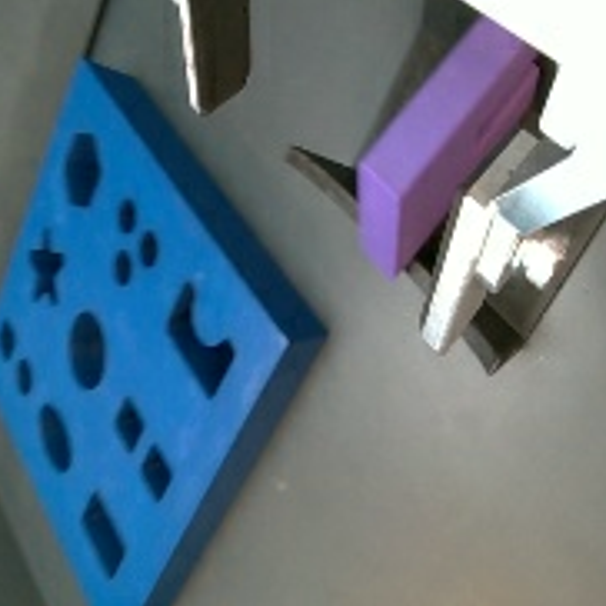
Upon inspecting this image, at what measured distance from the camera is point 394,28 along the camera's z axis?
298mm

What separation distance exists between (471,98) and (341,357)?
15.4cm

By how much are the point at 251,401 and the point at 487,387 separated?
128 mm

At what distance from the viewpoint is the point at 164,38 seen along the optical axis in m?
0.388

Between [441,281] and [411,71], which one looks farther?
[411,71]

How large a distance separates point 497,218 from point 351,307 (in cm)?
21.7

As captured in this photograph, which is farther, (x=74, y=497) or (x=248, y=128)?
(x=74, y=497)

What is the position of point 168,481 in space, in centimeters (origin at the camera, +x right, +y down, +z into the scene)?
(-9.2, 9.1, 35.4)

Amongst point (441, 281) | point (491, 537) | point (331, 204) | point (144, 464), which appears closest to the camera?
point (441, 281)

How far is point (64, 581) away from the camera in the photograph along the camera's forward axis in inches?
18.51

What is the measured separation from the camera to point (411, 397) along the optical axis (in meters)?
0.300

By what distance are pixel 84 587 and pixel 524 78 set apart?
1.237 ft

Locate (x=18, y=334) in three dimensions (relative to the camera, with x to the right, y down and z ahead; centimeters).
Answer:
(-23.1, 1.9, 41.3)

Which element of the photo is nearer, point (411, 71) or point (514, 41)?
point (514, 41)

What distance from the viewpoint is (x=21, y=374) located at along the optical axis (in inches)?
16.52

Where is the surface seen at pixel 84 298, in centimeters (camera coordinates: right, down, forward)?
(-15.6, -0.3, 36.8)

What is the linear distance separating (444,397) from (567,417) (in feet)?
0.200

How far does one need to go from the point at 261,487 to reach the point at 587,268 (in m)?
0.222

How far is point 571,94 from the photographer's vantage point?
0.300ft

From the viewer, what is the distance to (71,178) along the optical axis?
38.1cm

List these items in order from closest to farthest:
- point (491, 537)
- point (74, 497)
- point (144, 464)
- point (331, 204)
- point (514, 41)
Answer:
point (514, 41), point (491, 537), point (331, 204), point (144, 464), point (74, 497)

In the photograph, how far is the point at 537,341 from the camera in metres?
0.265

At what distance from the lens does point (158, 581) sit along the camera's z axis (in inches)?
13.51
